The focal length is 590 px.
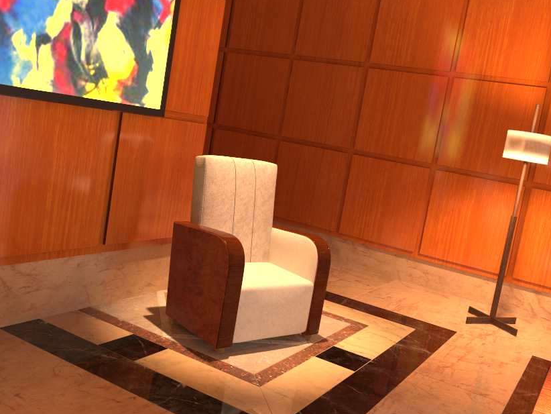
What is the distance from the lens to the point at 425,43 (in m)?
5.12

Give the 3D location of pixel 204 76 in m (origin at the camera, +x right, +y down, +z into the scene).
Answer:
(-0.46, -0.83, 3.80)

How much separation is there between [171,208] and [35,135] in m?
1.12

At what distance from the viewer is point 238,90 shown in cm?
614

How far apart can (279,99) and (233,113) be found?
1.86 feet

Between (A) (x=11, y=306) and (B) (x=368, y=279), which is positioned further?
(B) (x=368, y=279)

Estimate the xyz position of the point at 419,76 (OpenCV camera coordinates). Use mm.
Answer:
(1264, -1144, 5160)

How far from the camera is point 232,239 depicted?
303 cm

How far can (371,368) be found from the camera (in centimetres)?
319

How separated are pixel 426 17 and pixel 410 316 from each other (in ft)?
8.52

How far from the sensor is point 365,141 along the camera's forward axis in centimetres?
544

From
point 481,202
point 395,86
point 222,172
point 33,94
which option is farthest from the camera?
point 395,86

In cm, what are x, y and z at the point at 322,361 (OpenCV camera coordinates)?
(25, 83, 319)

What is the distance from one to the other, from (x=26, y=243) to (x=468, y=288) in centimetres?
360

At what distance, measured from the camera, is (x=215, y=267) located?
3036mm

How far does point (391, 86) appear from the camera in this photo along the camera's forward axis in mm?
5291

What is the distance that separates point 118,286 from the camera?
3.61 m

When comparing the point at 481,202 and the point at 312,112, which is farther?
the point at 312,112

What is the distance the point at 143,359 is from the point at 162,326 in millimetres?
462

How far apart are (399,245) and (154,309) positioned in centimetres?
254

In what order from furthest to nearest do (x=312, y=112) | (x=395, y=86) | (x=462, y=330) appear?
(x=312, y=112) → (x=395, y=86) → (x=462, y=330)

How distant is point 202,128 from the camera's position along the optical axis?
3.90 meters

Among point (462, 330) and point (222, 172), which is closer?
point (222, 172)
